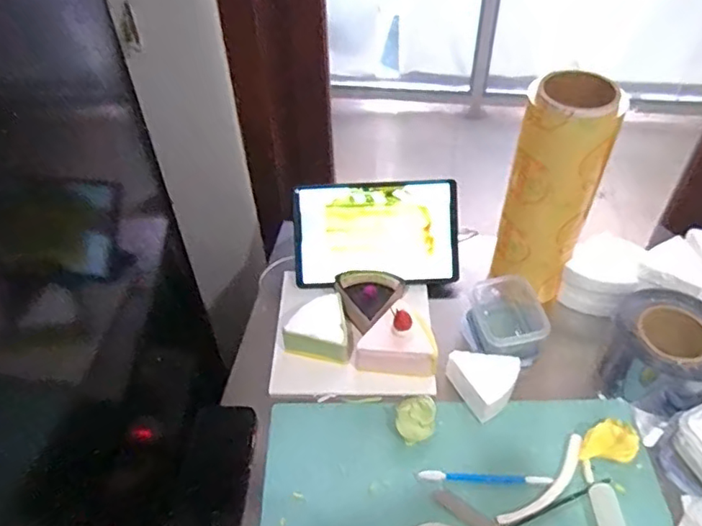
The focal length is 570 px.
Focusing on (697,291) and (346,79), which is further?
(346,79)

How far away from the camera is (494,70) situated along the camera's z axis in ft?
7.82

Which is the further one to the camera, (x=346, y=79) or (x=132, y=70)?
(x=346, y=79)

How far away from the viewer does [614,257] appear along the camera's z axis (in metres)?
0.77

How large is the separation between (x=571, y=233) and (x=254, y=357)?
436 millimetres

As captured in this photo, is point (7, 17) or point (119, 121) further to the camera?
point (119, 121)

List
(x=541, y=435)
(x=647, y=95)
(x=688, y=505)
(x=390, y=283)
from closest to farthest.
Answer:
(x=688, y=505), (x=541, y=435), (x=390, y=283), (x=647, y=95)

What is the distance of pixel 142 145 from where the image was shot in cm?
86.9

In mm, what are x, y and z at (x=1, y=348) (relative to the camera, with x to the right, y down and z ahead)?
(-468, 115, 758)

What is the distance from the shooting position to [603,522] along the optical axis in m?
0.61

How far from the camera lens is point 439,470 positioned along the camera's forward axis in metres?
0.66

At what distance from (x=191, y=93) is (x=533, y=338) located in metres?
0.60

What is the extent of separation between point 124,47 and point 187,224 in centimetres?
30.8

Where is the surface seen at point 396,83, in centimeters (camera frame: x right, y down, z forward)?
(19.2, -76.1, 244.8)

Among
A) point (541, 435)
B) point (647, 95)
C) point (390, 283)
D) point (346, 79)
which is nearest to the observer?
point (541, 435)

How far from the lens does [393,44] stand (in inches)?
93.73

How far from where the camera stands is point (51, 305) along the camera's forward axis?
805 mm

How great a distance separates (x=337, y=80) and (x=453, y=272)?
1819mm

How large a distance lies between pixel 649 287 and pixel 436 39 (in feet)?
6.17

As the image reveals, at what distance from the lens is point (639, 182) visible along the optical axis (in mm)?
2192

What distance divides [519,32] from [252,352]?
200.9 centimetres

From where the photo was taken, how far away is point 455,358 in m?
0.72

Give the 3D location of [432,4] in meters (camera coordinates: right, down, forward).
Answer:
(0.321, -1.020, 2.283)
